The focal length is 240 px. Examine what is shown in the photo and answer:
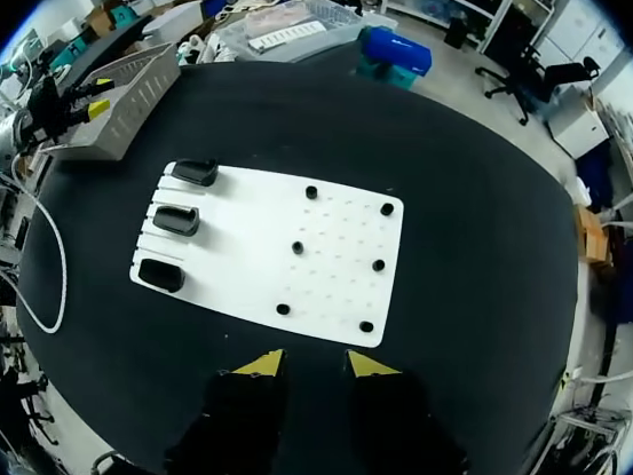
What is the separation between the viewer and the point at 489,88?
1442 millimetres

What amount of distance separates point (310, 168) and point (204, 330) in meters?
0.215

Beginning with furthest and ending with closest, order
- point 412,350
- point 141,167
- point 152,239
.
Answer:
point 141,167 > point 152,239 > point 412,350

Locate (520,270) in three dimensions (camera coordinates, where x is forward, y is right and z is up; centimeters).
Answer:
(24.1, 27.8, -3.7)

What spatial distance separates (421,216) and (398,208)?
32mm

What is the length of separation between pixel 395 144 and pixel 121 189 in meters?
0.393

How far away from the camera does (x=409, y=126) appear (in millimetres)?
295

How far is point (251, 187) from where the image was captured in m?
0.256

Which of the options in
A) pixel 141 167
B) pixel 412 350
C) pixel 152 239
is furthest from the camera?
pixel 141 167

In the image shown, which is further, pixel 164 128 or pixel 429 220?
pixel 164 128

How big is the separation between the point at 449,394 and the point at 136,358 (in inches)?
14.94

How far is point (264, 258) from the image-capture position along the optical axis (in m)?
0.235

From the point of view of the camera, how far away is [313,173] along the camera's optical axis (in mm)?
271

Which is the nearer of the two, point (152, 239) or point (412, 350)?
point (412, 350)

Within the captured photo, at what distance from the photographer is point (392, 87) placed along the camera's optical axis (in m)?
0.319

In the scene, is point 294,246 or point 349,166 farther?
point 349,166

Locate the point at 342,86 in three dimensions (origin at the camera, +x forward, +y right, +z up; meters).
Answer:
(0.315, 0.039, 0.232)

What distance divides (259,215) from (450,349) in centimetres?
25.6

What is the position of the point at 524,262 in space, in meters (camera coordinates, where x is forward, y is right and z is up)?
(0.244, 0.291, -0.026)

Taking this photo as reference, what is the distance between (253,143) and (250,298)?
0.189 metres

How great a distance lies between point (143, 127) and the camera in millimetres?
305

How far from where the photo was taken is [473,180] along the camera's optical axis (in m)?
0.274

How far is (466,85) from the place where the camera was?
1.423 m
